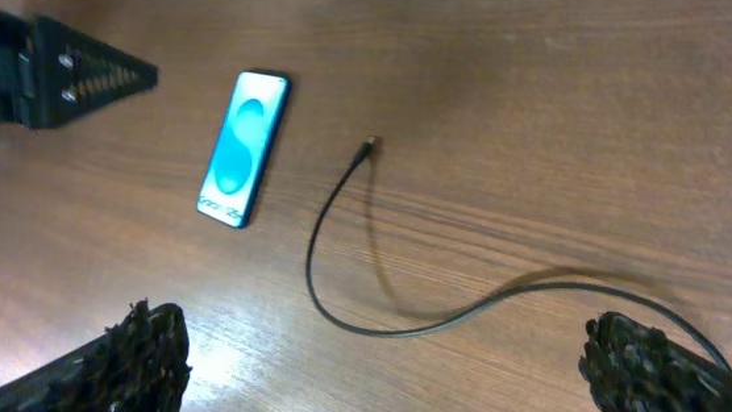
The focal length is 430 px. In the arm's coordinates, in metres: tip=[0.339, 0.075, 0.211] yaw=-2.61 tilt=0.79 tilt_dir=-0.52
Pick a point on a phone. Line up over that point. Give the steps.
Phone: at (261, 90)
Where the gripper would land: (541, 295)
Error right in the image ≈ -0.264 m
Error up in the image ≈ 0.198 m
Image right, in the arm's axes = (cos(yaw), sin(yaw)) = (cos(-2.61), sin(-2.61)) = (-0.862, -0.507)
Image up, in the arm's axes = (-sin(yaw), cos(yaw)) = (0.507, -0.862)
Move = error right × image right + error up × image up = -0.264 × (-0.862, -0.507) + 0.198 × (0.507, -0.862) = (0.328, -0.037) m
Target = tip + move = (0.339, 0.075) + (0.328, -0.037) = (0.667, 0.038) m
Distance to move = √(0.328² + (-0.037)²) = 0.330 m
Lined up already (within 0.02 m)? 0.330 ≥ 0.02, so no
